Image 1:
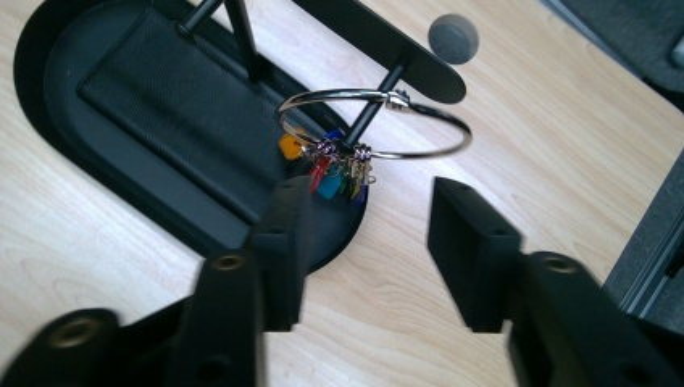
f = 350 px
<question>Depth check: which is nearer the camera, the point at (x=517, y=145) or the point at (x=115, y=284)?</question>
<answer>point at (x=115, y=284)</answer>
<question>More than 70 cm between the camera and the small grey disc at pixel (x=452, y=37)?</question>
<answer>no</answer>
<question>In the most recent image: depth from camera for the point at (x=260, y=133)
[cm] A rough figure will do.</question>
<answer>30</answer>
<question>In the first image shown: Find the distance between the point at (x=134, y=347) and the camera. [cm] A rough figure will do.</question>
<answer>6</answer>
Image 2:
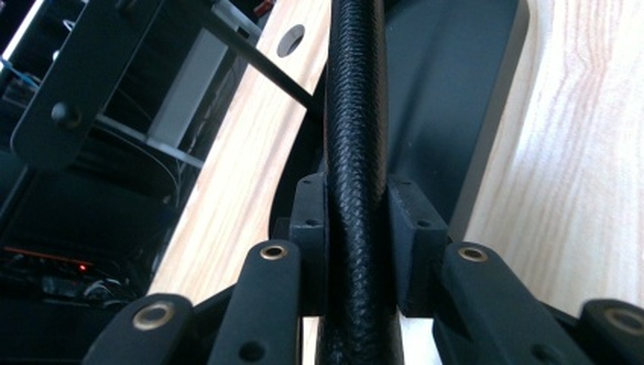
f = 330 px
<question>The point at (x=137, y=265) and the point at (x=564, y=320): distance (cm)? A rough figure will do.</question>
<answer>193</answer>
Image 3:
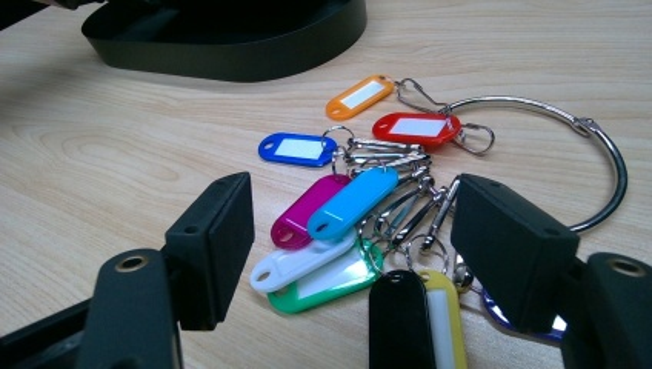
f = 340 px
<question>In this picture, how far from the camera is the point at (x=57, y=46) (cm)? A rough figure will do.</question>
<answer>39</answer>
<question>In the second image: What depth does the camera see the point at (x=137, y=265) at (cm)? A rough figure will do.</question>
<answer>168</answer>
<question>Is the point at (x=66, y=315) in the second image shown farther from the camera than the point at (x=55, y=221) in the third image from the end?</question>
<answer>yes</answer>
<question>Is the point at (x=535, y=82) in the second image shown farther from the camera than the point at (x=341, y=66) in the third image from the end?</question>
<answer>no</answer>
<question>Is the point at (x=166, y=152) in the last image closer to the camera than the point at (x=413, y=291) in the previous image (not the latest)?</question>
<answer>no</answer>
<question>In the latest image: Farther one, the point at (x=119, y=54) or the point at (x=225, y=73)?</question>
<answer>point at (x=119, y=54)</answer>
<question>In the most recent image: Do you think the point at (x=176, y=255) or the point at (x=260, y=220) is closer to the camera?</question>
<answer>point at (x=176, y=255)</answer>
